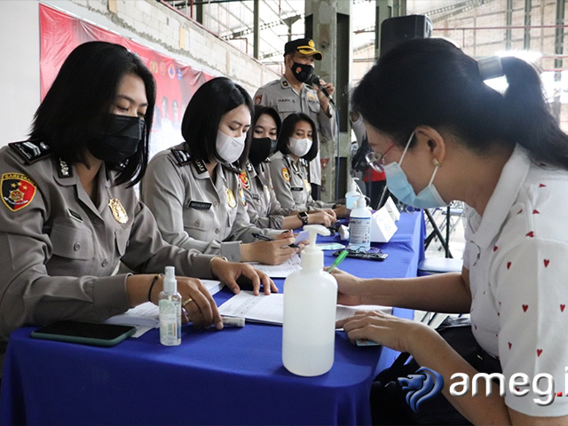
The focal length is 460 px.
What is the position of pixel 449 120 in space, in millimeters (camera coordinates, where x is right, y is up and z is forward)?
(277, 155, 756)

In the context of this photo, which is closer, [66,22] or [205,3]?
[66,22]

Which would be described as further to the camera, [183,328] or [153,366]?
[183,328]

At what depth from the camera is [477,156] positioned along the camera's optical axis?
30.4 inches

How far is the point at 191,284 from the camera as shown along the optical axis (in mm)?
895

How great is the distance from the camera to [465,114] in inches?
29.4

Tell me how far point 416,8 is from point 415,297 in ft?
45.9

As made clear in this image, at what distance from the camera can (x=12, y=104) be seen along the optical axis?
9.51ft

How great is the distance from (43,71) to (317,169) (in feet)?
6.82

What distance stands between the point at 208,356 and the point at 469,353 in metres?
0.49

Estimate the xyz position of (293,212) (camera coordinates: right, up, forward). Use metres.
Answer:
(0.06, 0.00, 2.71)

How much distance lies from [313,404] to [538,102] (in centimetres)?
61

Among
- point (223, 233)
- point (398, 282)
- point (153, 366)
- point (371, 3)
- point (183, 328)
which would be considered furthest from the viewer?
point (371, 3)

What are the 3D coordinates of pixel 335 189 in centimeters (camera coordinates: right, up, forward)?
(49, 22, 430)

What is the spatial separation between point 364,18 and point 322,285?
13114 millimetres

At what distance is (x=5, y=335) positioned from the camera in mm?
1053

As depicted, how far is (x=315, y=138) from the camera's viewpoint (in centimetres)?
310

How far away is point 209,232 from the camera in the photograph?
1.84 meters

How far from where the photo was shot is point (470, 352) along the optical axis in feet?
2.82

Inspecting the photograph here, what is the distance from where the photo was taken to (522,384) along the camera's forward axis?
1.97 ft

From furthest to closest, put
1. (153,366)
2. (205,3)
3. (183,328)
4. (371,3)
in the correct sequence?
1. (371,3)
2. (205,3)
3. (183,328)
4. (153,366)

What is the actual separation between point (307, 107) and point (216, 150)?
186 centimetres

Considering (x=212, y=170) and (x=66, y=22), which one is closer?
(x=212, y=170)
